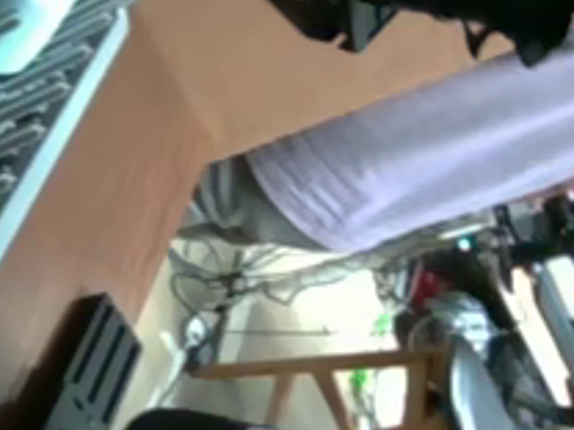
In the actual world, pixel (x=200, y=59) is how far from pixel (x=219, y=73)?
Close to 2.6 centimetres.
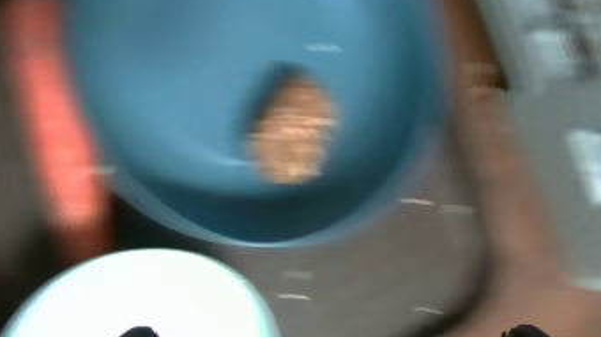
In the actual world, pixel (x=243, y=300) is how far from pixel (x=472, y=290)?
Close to 18.4 centimetres.
